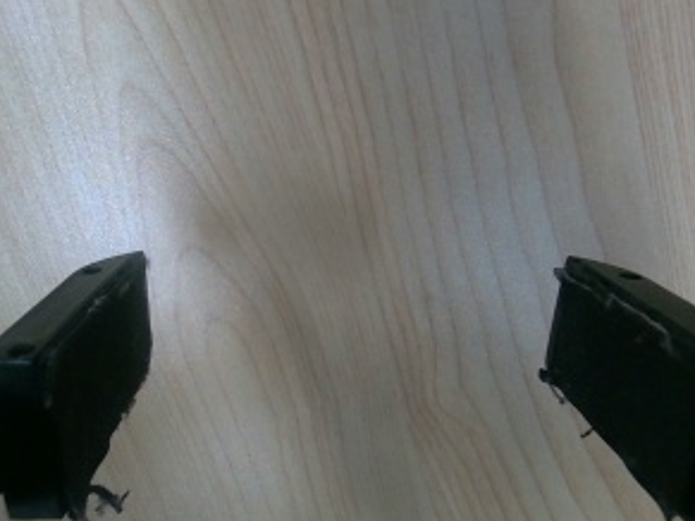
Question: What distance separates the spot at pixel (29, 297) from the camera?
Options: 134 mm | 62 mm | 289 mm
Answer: 134 mm

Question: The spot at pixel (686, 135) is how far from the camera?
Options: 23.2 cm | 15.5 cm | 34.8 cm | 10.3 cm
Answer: 15.5 cm

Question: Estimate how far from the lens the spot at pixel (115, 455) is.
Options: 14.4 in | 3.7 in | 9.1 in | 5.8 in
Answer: 5.8 in

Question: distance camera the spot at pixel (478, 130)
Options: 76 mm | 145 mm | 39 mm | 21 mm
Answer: 145 mm

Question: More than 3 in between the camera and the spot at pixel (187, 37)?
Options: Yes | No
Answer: Yes

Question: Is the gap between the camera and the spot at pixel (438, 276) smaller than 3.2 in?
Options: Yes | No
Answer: No

